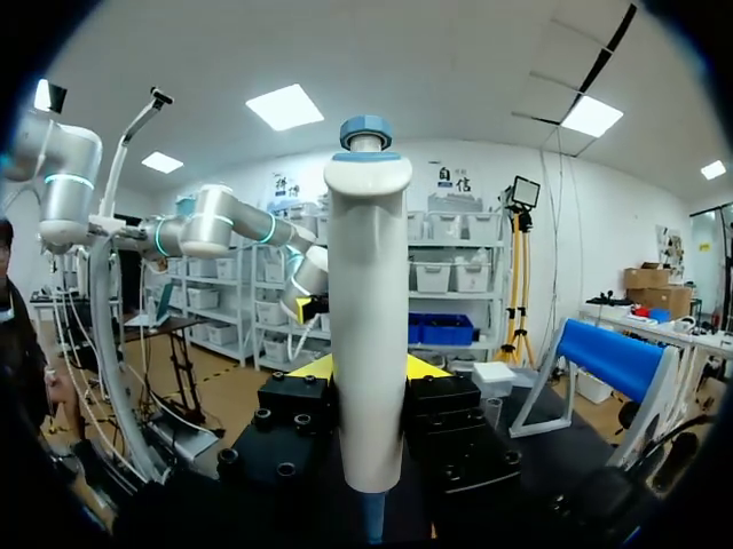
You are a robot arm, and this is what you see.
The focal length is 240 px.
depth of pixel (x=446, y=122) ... 2.1m
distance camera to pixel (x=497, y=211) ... 1.8m
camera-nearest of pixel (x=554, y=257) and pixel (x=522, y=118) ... pixel (x=522, y=118)
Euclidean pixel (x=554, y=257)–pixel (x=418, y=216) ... 1.7m
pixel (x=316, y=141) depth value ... 2.6m
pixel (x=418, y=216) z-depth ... 1.9m
